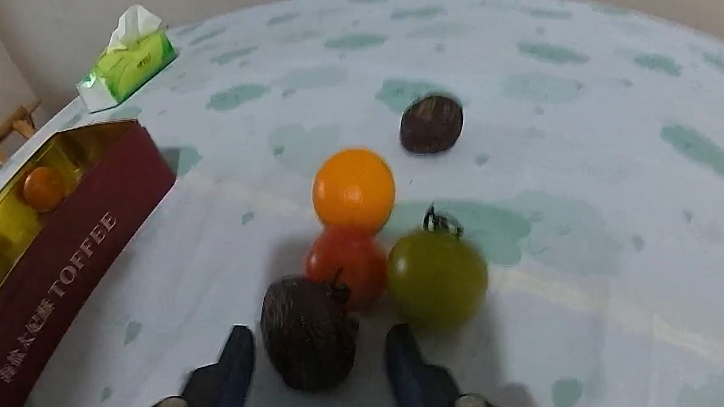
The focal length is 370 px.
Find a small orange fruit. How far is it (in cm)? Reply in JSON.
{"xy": [355, 182], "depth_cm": 14.7}
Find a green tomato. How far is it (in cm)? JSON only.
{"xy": [434, 271], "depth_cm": 10.9}
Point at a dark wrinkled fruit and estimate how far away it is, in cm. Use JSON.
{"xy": [308, 333], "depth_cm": 10.6}
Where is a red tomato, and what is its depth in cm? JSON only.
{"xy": [345, 249], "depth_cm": 12.8}
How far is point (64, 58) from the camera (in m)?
1.45
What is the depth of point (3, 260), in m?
0.24
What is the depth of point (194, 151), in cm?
26.0
